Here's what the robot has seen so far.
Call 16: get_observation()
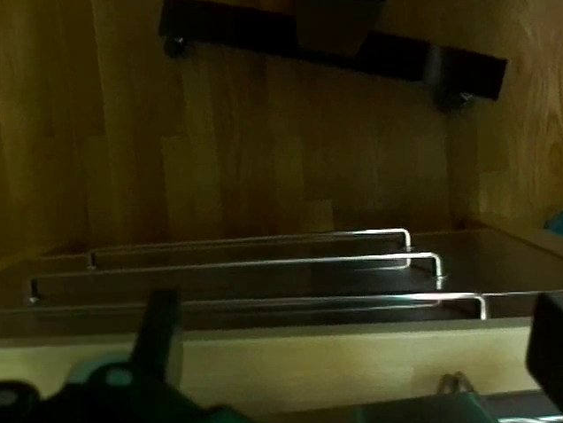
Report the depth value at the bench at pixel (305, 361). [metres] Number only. 0.44
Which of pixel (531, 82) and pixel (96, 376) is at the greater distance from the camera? pixel (531, 82)
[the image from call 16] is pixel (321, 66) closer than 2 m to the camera Yes.
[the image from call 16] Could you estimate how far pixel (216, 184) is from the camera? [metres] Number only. 1.37
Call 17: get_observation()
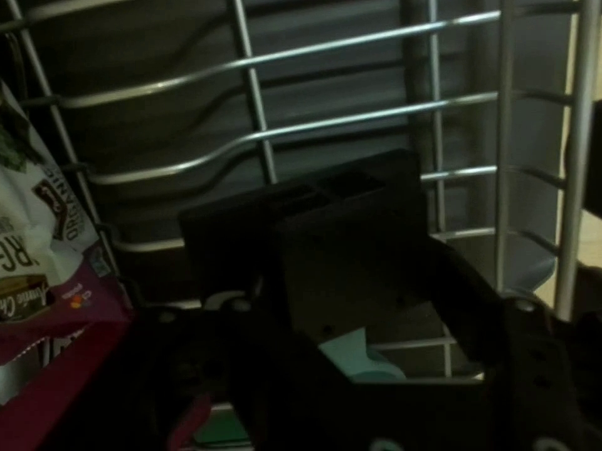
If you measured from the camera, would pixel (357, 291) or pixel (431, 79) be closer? pixel (357, 291)
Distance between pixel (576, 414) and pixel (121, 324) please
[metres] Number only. 0.17
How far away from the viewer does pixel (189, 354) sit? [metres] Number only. 0.11
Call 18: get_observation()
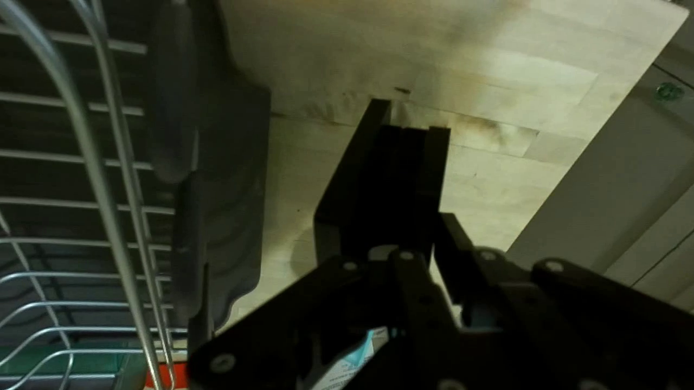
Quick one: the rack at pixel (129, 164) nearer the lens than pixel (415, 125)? Yes.
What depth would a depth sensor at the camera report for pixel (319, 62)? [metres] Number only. 0.23
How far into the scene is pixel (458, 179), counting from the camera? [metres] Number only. 0.30
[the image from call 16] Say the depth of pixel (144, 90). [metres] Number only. 1.36
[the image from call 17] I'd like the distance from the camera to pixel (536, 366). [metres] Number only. 0.10
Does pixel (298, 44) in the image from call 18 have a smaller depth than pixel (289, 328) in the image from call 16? Yes.
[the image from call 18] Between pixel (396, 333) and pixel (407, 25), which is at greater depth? pixel (407, 25)
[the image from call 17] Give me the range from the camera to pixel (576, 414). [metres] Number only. 0.08
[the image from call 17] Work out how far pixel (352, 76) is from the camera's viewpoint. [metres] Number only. 0.21
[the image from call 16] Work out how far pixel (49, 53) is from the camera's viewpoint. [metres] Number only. 1.36
